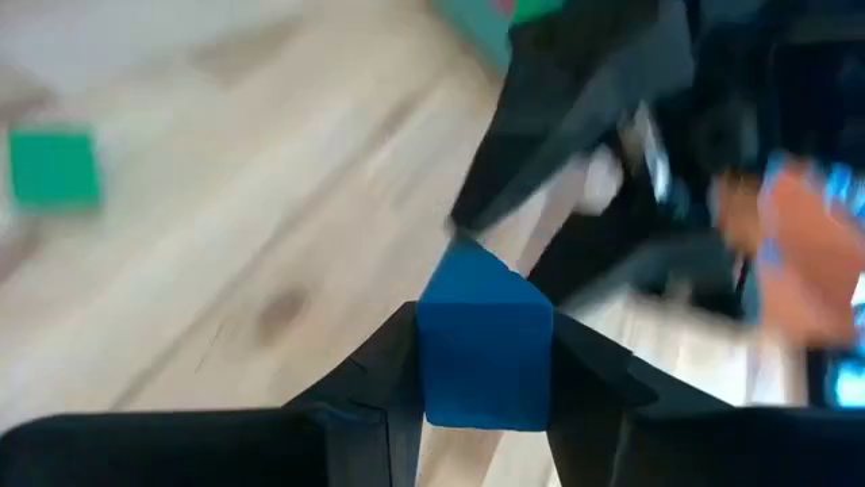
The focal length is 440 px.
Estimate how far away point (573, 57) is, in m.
0.125
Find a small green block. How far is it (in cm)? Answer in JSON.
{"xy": [52, 154], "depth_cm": 19.4}
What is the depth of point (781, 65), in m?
0.135
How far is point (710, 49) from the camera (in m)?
0.135
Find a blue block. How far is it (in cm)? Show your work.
Pixel: (484, 313)
Endpoints: (420, 331), (552, 337)
Size in the image = sqrt((552 - 420)^2 + (337 - 331)^2) = 132 px
Physical size ≈ 2.6 cm
Distance from the camera = focal length * physical size / size in the image = 440 * 2.6 / 132 = 8.7 cm
